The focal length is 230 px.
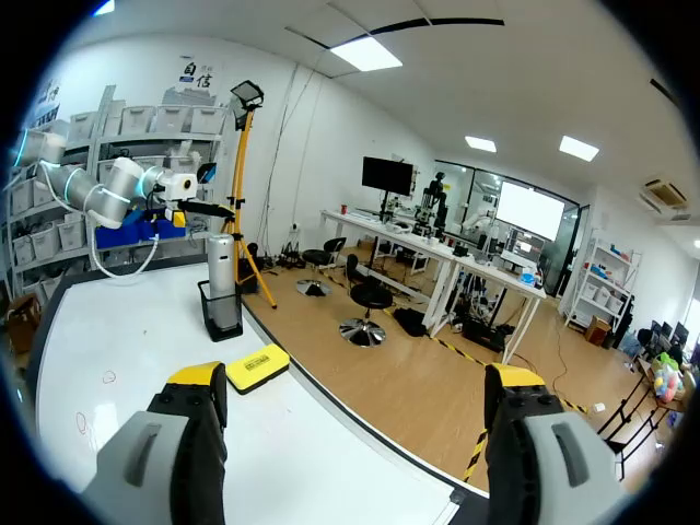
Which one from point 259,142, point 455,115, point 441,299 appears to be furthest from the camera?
point 455,115

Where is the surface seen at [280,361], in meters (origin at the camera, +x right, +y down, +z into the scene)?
(-0.125, 0.155, 0.346)

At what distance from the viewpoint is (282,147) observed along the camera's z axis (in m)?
2.413

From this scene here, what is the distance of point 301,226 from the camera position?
309.4cm

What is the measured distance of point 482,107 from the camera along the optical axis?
227.0 centimetres

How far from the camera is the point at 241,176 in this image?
62.92 inches

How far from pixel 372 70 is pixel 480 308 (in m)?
3.265

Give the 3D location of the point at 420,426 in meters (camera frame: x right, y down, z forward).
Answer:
(0.364, 0.888, 1.036)

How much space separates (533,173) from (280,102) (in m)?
5.398

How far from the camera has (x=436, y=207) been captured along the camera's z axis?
403.0 cm

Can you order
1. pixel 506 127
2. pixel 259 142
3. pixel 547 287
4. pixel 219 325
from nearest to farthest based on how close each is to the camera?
pixel 219 325 → pixel 259 142 → pixel 506 127 → pixel 547 287

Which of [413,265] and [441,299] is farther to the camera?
[413,265]

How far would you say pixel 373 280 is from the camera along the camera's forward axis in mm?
2634

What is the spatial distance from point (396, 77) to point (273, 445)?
3.368 m

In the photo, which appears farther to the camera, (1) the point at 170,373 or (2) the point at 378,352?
(2) the point at 378,352

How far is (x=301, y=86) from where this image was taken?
2.180m

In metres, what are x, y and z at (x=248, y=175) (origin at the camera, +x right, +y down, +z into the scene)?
(-1.197, -1.033, 2.240)

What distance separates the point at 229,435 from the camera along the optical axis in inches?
8.31

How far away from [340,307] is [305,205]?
1.608 metres

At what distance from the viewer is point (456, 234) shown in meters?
2.983

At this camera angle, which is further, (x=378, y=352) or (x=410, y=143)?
(x=410, y=143)

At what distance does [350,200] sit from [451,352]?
9.139ft

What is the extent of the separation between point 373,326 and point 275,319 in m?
0.812
